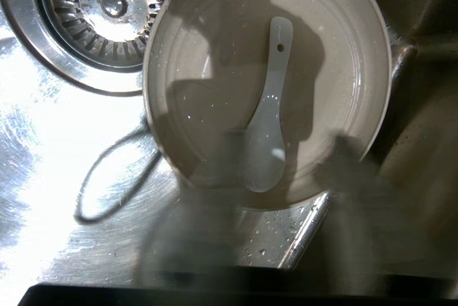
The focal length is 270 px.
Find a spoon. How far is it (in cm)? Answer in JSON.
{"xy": [268, 114], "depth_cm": 22.7}
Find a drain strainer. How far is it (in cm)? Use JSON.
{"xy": [93, 38], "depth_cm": 19.3}
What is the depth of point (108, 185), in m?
0.22
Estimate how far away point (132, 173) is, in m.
0.22
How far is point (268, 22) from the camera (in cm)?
21.5
